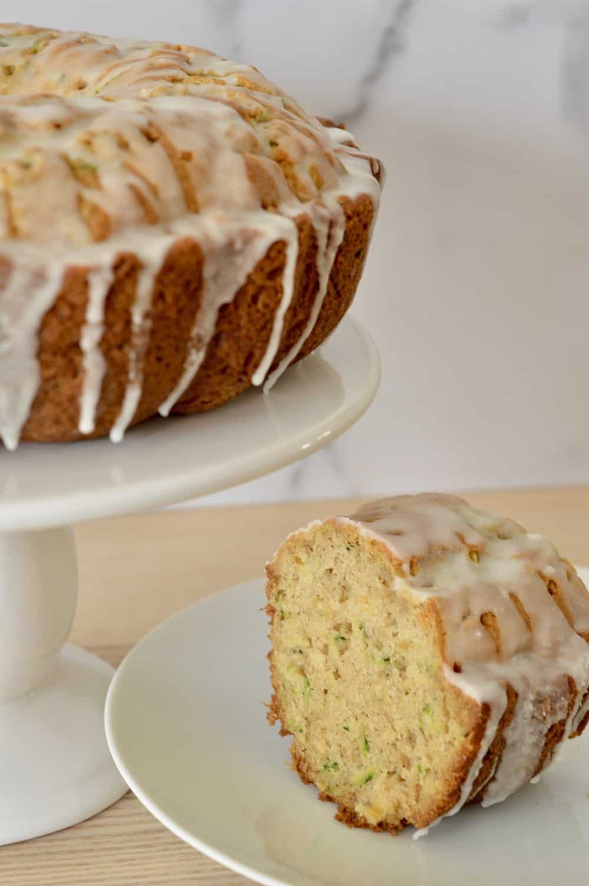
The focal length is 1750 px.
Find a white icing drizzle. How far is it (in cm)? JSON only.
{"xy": [140, 336], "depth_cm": 50.5}
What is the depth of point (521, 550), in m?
0.578
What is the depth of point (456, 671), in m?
0.540
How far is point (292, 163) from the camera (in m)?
0.539
